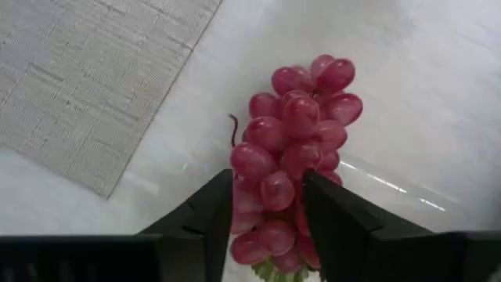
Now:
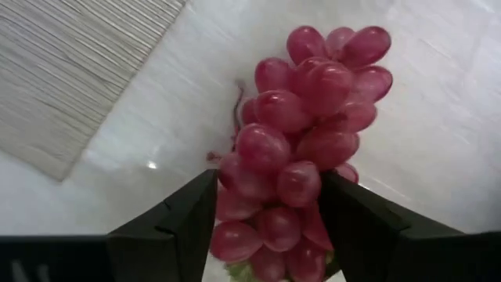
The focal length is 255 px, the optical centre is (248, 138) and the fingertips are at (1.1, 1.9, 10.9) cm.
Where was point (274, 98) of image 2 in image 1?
[261, 124]
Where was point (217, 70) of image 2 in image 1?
[222, 100]
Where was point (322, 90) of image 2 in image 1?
[295, 118]
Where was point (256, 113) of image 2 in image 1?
[247, 135]
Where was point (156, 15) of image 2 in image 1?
[168, 61]
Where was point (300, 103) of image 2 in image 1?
[282, 126]
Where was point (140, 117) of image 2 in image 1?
[164, 144]
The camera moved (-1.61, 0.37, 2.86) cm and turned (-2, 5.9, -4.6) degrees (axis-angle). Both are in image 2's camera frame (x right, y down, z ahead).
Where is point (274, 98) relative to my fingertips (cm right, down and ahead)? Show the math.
Same point in image 1: (261, 124)
Lens distortion: small
With the camera's turn undone = (261, 124) rotated by (2, -5.9, 4.6) degrees = (236, 115)
Shift in x = 236 - 274 = -38 px
Pixels from centre = 236 - 248 = -12 px
Depth = (focal length · move right - pixels from centre · move ahead) / shift = (255 · (-1.61) - (-12) · 2.86) / (-38) = (-410.55 - (-34.32)) / (-38) = -376.23 / (-38) = 9.9 cm
Right of the camera = (x - centre x) · depth / focal length = (274 - 248) · 9.9 / 255 = 1.0 cm
Down from the camera = (y - centre y) · depth / focal length = (98 - 138) · 9.9 / 255 = -1.6 cm
Offset = (right, down, depth) - fingertips = (1.0, -1.6, 9.9) - (1.1, 1.9, 10.9) = (-0.1, -3.5, -1.0) cm
Would closing now pinch that exact spot? no
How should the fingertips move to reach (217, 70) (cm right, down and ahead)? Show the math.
Same point in image 1: (222, 100)
Lens distortion: small
With the camera's turn undone = (222, 100) rotated by (2, -5.9, 4.6) degrees = (198, 87)
Shift in x = 198 - 217 = -19 px
Pixels from centre = 198 - 248 = -50 px
Depth = (focal length · move right - pixels from centre · move ahead) / shift = (255 · (-1.61) - (-50) · 2.86) / (-19) = (-410.55 - (-143)) / (-19) = -267.55 / (-19) = 14.1 cm
Right of the camera = (x - centre x) · depth / focal length = (217 - 248) · 14.1 / 255 = -1.7 cm
Down from the camera = (y - centre y) · depth / focal length = (70 - 138) · 14.1 / 255 = -3.8 cm
Offset = (right, down, depth) - fingertips = (-1.7, -3.8, 14.1) - (1.1, 1.9, 10.9) = (-2.8, -5.7, 3.2) cm
Would closing now pinch that exact spot? no
